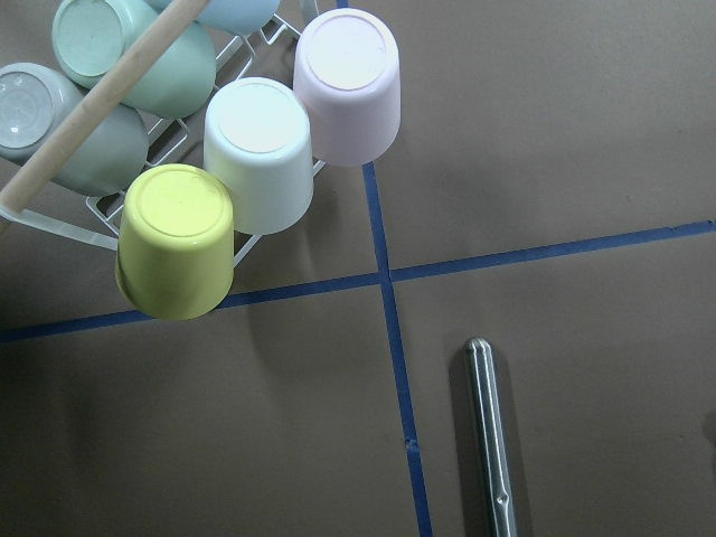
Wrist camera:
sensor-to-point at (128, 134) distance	13.8 inches.
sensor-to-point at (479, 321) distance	16.4 inches.
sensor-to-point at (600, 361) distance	16.1 inches.
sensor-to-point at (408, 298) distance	16.6 inches.
